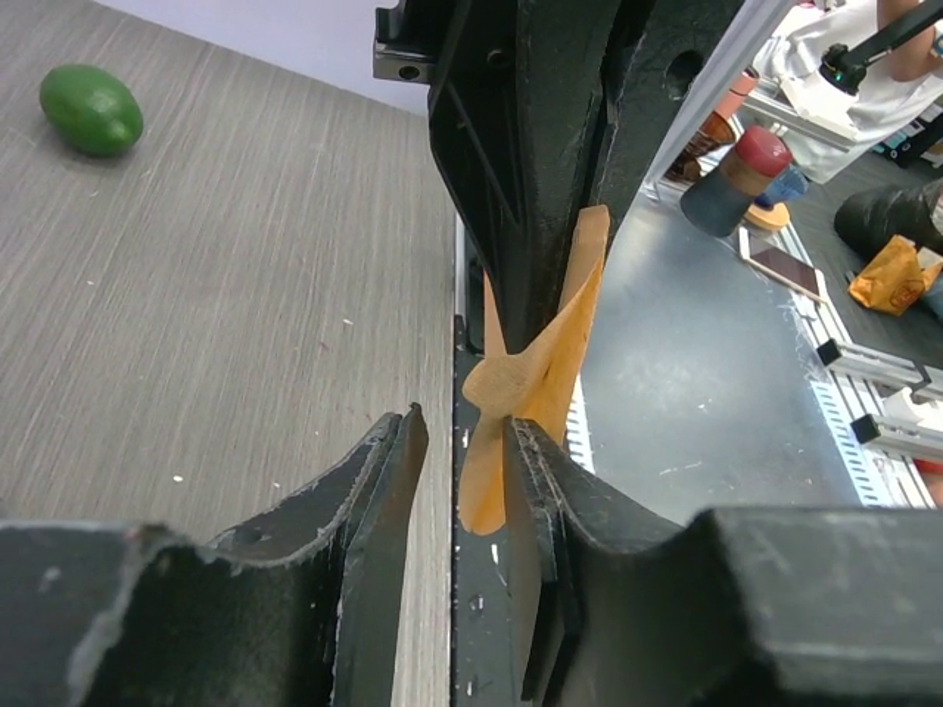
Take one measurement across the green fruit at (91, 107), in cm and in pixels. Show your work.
True size ≈ 6.5 cm
Edge pixels: (62, 137), (118, 81)
Size in pixels = √((118 - 62)² + (137 - 81)²) = 79 px
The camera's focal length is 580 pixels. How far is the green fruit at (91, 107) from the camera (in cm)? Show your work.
Depth = focal length × true size / size in pixels = 580 × 6.5 / 79 = 47.7 cm
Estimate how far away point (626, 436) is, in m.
0.544
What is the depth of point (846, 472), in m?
0.639
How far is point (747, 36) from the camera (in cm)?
68.0
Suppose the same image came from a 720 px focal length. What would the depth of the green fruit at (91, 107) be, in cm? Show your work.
Depth = focal length × true size / size in pixels = 720 × 6.5 / 79 = 59.2 cm
